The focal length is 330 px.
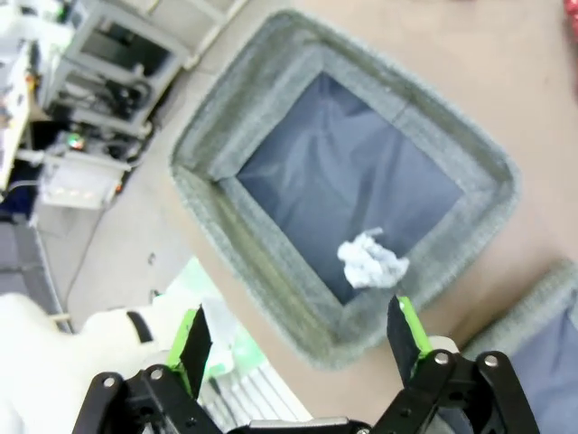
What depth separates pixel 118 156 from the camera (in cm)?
192.2

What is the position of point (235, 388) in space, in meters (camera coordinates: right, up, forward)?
(-0.094, -0.301, 0.555)

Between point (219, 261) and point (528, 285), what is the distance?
0.348 metres

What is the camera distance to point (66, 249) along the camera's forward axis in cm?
240.3

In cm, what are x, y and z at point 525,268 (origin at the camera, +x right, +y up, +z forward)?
(21.3, -4.0, 24.1)

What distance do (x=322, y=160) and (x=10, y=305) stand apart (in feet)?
1.419

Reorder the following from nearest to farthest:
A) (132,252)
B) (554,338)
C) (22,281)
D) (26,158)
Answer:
(554,338) < (26,158) < (132,252) < (22,281)

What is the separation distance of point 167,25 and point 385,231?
1.766 m

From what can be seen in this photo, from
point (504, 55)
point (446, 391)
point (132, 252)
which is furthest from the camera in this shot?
point (132, 252)

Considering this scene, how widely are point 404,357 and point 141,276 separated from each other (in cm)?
194.1

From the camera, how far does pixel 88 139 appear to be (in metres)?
1.769

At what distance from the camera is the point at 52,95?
1253 millimetres

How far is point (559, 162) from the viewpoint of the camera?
22.5 centimetres

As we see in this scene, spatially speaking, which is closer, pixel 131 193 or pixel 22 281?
pixel 131 193

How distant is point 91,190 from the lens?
195.4cm

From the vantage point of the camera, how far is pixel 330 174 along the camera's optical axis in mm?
335

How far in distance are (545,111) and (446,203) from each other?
5.52 inches

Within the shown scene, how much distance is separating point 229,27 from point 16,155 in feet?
4.532

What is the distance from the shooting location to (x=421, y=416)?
0.233ft

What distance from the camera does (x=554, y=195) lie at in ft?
0.749

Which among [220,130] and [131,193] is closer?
[220,130]

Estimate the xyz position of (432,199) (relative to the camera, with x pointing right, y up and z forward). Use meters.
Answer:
(0.133, 0.023, 0.282)

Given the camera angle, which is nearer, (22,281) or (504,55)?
(504,55)
